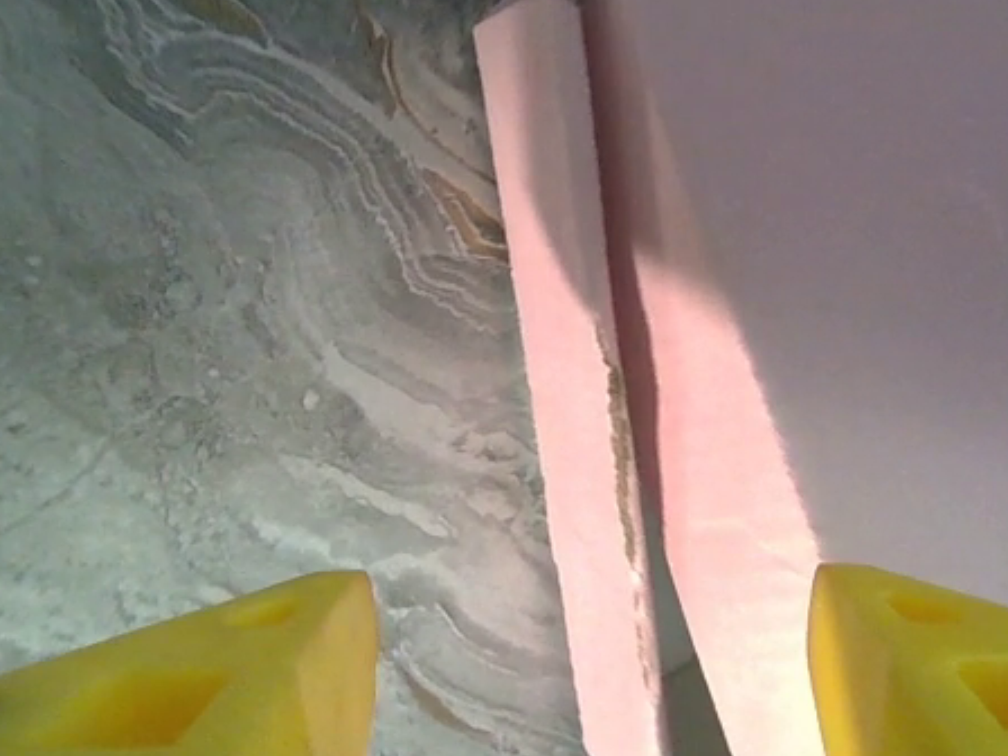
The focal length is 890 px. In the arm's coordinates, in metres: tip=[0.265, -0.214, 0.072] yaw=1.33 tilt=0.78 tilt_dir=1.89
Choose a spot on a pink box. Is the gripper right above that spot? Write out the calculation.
Pink box: at (896, 244)
Where the gripper would land: (352, 494)
Offset right in the picture ≈ 0.071 m
Offset up in the picture ≈ 0.038 m
Picture right, in the arm's axes = (cos(yaw), sin(yaw)) = (cos(1.33), sin(1.33)) = (0.238, 0.971)
Picture up, in the arm's axes = (-sin(yaw), cos(yaw)) = (-0.971, 0.238)
Move = offset right × picture right + offset up × picture up = 0.071 × (0.238, 0.971) + 0.038 × (-0.971, 0.238) = (-0.020, 0.078) m
Goal = tip + move = (0.265, -0.214) + (-0.020, 0.078) = (0.245, -0.136) m
Distance to move = √((-0.020)² + 0.078²) = 0.081 m
Lined up (within 0.02 m)? 0.081 ≥ 0.02, so no
